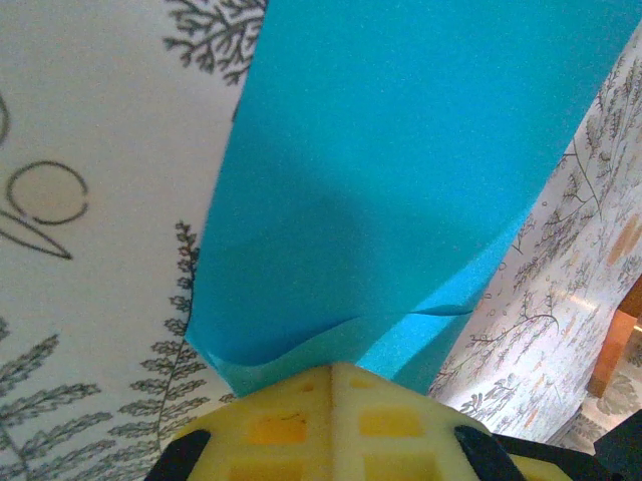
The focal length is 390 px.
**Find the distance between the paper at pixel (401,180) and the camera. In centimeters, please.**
About 8.0 cm.

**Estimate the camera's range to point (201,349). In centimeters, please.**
About 6.5 cm.

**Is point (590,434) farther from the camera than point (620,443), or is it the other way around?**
Point (590,434).

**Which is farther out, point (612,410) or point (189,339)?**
Point (612,410).

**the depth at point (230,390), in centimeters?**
About 7.4 cm.

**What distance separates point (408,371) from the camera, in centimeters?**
About 12.0 cm.

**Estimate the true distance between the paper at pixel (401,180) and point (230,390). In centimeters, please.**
About 5.4 cm.

